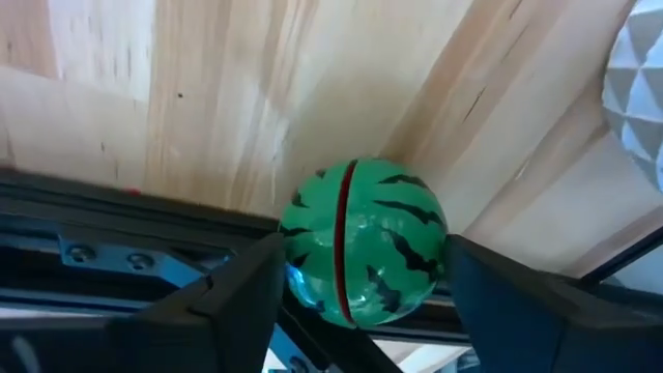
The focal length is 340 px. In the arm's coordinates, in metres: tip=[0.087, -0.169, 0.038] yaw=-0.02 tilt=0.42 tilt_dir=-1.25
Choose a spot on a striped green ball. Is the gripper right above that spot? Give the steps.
Striped green ball: pixel (365, 223)
Spot straight below the gripper: (365, 248)
Offset right in the image ≈ 0.000 m
Offset up in the image ≈ 0.010 m
Image right, in the arm's axes = (cos(yaw), sin(yaw)) = (cos(-0.02), sin(-0.02)) = (1.000, -0.020)
Image up, in the arm's axes = (-sin(yaw), cos(yaw)) = (0.020, 1.000)
Move = offset right × image right + offset up × image up = 0.000 × (1.000, -0.020) + 0.010 × (0.020, 1.000) = (0.000, 0.010) m
New position = tip + move = (0.087, -0.169) + (0.000, 0.010) = (0.087, -0.159) m
Distance to move = √(0.000² + 0.010²) = 0.010 m
Lined up (within 0.02 m)? 0.010 < 0.02, so yes
